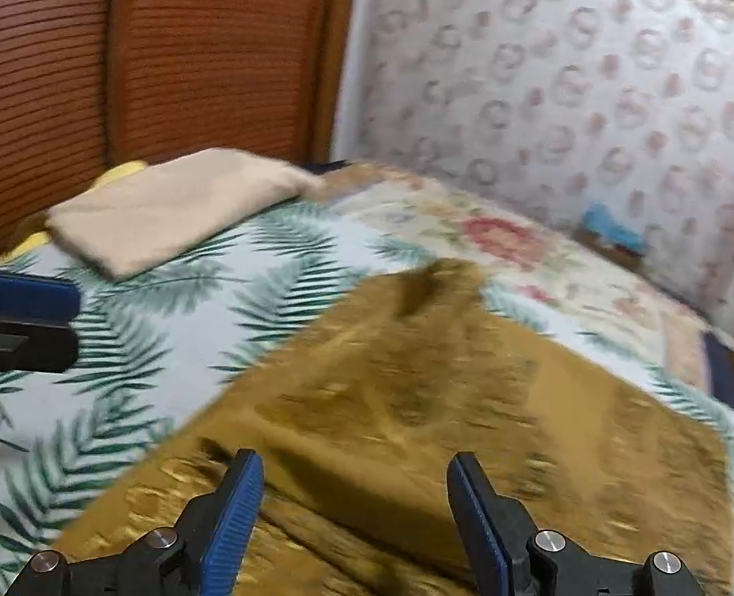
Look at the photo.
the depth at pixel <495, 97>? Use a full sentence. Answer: The distance from the camera to pixel <495, 97> is 179.4 centimeters.
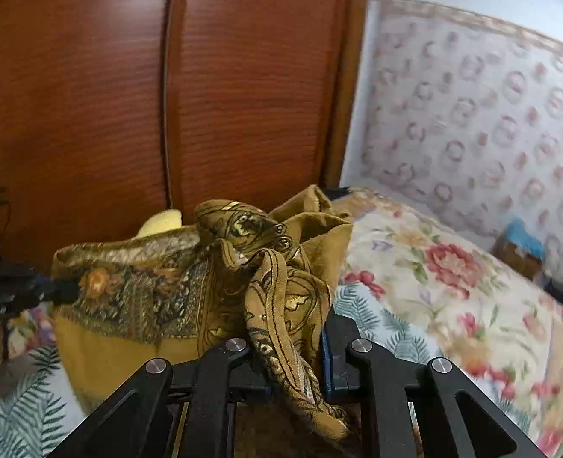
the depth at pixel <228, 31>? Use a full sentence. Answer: The distance from the camera to pixel <228, 31> is 62.4 centimeters.
